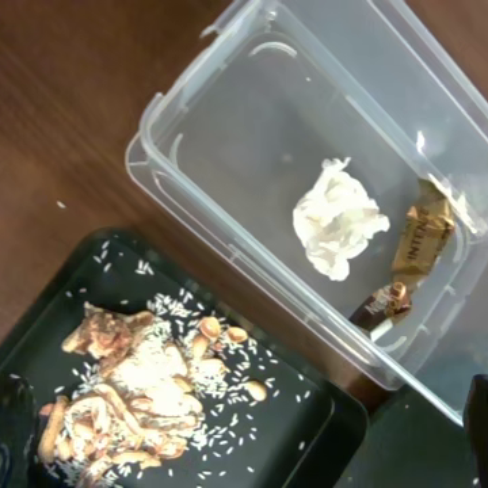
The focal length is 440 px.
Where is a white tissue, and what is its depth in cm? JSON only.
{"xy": [339, 218], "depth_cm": 34.8}
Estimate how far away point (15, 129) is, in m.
0.31
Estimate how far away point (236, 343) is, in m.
0.36
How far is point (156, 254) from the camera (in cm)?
33.8
